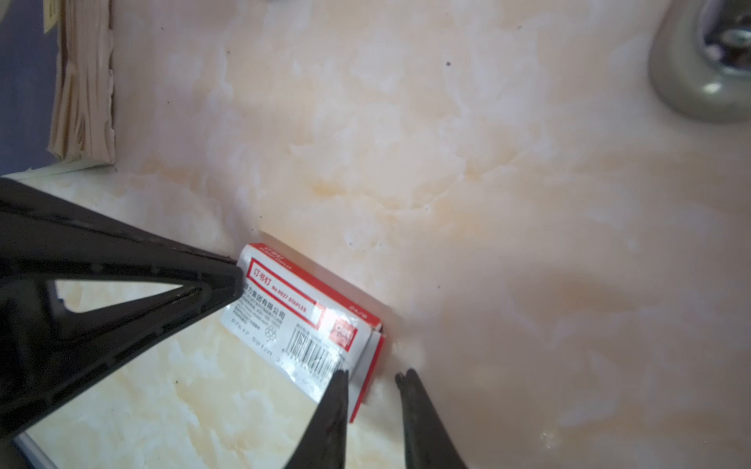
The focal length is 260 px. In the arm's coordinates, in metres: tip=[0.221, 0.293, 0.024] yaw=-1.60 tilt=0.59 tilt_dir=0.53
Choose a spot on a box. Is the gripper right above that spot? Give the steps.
Box: at (300, 308)
Where the gripper would land: (378, 372)
Error right in the image ≈ -0.033 m
Error up in the image ≈ 0.022 m
Image right, in the arm's axes = (cos(yaw), sin(yaw)) = (cos(-1.60), sin(-1.60)) = (-0.029, -1.000)
Image up, in the arm's axes = (-sin(yaw), cos(yaw)) = (1.000, -0.029)
Move = error right · image right + error up · image up = -0.033 · (-0.029, -1.000) + 0.022 · (1.000, -0.029) = (0.023, 0.032) m
Target = tip + move = (0.221, 0.293) + (0.023, 0.032) = (0.244, 0.325) m
Length of the move = √(0.023² + 0.032²) = 0.039 m
Lined up (within 0.02 m)? 0.039 ≥ 0.02, so no
